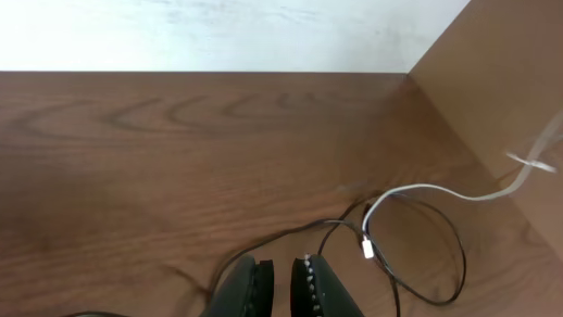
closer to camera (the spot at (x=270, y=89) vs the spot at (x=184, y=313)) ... the spot at (x=184, y=313)
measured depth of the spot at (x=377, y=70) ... 39.3 inches
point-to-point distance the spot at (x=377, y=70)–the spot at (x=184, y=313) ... 32.4 inches
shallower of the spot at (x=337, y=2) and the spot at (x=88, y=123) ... the spot at (x=88, y=123)
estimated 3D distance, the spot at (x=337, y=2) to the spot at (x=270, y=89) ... 8.7 inches
